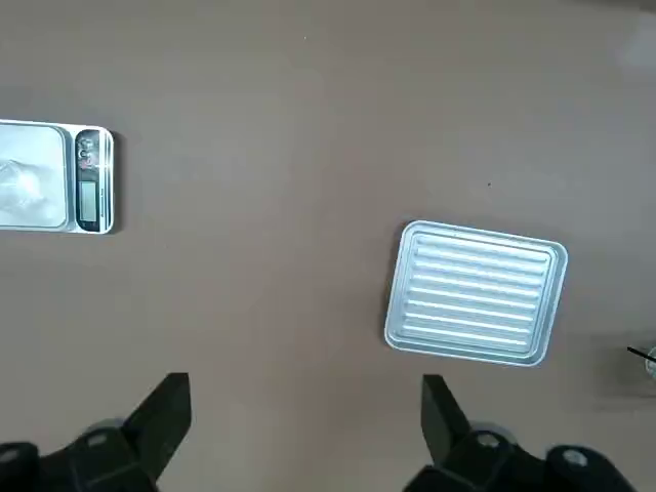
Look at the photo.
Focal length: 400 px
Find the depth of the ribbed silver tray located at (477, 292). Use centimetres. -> 60.7 cm
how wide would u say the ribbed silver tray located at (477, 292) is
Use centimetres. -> 25.7 cm
